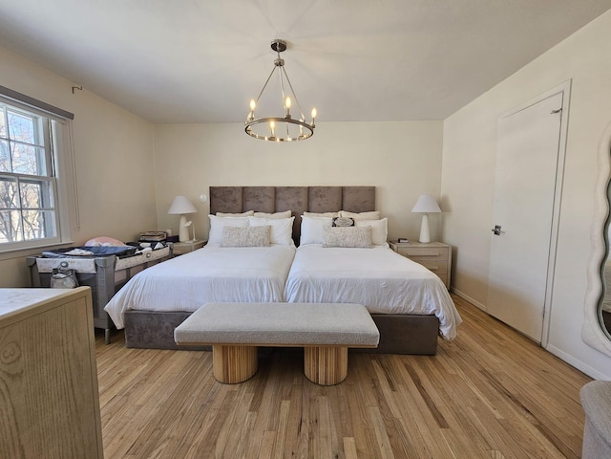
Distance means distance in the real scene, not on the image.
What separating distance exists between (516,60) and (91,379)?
11.4 ft

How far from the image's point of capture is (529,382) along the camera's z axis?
1.64 metres

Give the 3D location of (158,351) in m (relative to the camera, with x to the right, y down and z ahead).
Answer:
(-1.18, 0.98, 1.98)

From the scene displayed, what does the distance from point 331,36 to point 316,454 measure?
2.58m

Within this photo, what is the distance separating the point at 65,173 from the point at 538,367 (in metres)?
4.43

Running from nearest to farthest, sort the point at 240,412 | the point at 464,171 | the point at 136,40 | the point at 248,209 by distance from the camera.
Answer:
the point at 240,412 → the point at 136,40 → the point at 464,171 → the point at 248,209

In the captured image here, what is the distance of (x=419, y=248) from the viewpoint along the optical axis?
10.4 feet

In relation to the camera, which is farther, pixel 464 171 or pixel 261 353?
pixel 464 171

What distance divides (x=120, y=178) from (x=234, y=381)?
9.61ft

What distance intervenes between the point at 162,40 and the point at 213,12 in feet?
1.78

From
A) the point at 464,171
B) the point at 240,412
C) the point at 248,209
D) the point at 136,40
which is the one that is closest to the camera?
the point at 240,412

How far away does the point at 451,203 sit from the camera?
11.1ft

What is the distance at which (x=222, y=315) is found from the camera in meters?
1.59

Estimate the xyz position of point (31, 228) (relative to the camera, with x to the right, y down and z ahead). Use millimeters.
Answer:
(-2468, -13, 2207)

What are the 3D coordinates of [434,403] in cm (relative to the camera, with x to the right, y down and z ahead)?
(77, 103, 146)

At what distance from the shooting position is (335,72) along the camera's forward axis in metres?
2.27

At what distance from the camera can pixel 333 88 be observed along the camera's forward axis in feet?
8.47

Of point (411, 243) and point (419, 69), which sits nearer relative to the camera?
point (419, 69)

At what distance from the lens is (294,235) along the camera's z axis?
3.61 meters

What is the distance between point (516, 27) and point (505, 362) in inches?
95.5

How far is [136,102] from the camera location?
2967 mm

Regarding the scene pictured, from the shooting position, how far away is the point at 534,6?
1.55 m

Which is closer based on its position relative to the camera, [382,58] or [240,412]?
[240,412]
